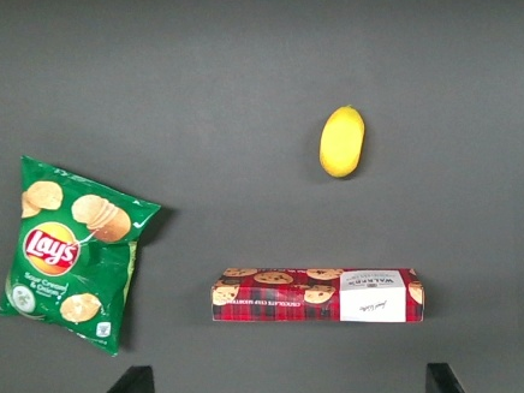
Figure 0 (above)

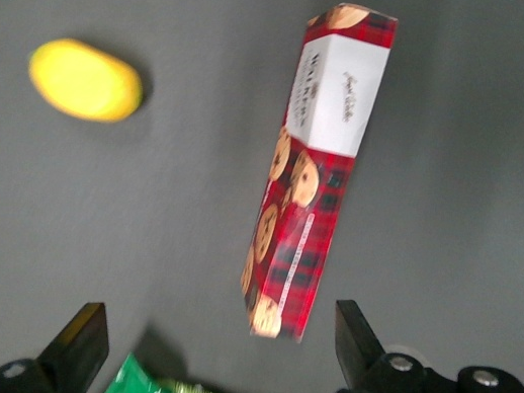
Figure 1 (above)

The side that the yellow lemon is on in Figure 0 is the right.
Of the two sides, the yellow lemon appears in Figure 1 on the left.
